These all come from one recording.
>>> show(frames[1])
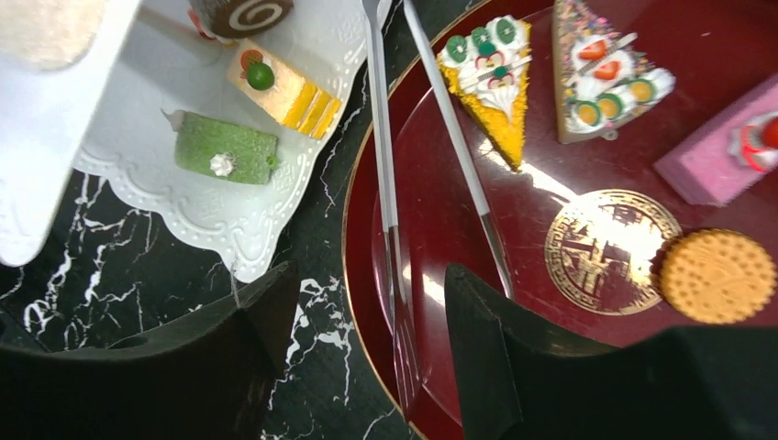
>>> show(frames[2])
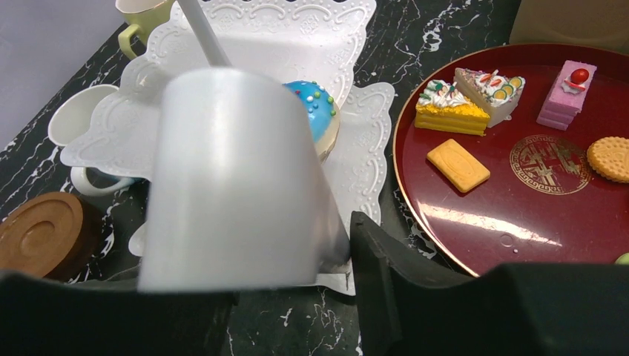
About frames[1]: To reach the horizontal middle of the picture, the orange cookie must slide left.
